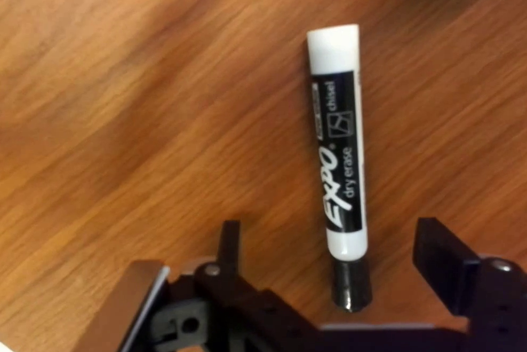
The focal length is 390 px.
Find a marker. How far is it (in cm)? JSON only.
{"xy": [341, 161], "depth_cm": 14.1}
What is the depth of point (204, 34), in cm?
14.1
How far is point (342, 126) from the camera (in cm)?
13.5
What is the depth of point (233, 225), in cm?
15.3
